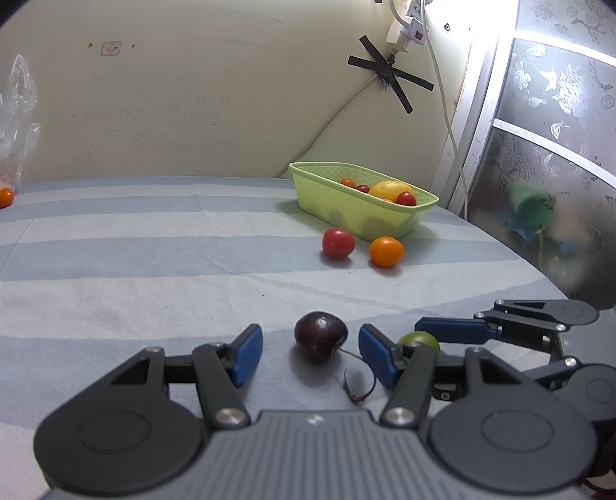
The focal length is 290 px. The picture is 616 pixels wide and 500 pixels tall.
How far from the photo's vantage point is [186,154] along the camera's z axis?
0.412m

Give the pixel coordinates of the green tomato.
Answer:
(421, 338)

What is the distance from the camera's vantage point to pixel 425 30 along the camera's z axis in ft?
1.204

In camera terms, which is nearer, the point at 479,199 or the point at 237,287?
the point at 237,287

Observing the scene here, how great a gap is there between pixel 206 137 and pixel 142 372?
0.429 meters

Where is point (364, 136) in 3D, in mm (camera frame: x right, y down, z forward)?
(102, -259, 532)

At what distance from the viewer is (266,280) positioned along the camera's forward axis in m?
0.213

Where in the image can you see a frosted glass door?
[558,135]

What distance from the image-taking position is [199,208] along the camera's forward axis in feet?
0.984

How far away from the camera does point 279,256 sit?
9.77 inches

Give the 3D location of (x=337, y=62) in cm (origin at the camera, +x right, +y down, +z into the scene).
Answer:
(4.1, -36.3, 41.9)

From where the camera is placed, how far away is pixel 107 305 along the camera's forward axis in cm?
15.0

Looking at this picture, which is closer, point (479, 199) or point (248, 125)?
point (248, 125)

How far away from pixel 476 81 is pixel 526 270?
47.7 centimetres

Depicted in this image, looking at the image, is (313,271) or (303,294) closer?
(303,294)

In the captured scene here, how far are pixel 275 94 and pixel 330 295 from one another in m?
0.377

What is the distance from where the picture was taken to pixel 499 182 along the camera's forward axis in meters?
0.563

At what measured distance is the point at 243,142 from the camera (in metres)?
0.445

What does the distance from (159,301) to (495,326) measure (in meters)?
0.222

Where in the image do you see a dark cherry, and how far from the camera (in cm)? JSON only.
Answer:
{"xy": [320, 337], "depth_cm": 14.7}
